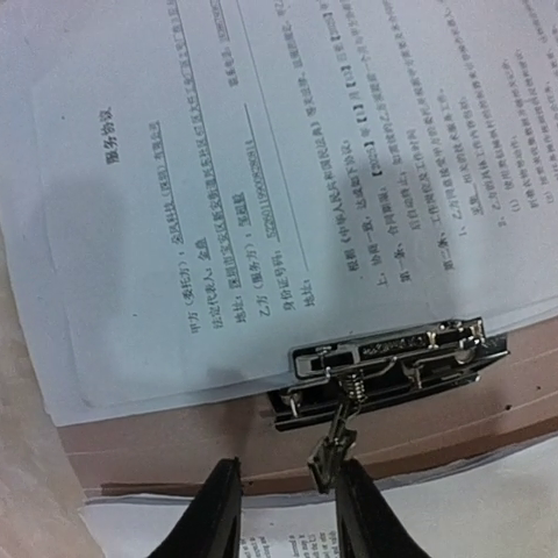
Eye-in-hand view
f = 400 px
I'm aiming for the metal clip near [395, 358]: left or right from here? Answer in a sentence.

To line up with the metal clip near [395, 358], the gripper must shift right.

In gripper-forward terms, how far away is the metal clip near [395, 358] from the tips? Answer in a sentence.

Counting only the direction the gripper points, the metal clip near [395, 358] is ahead of the jaw tips by 54 mm.

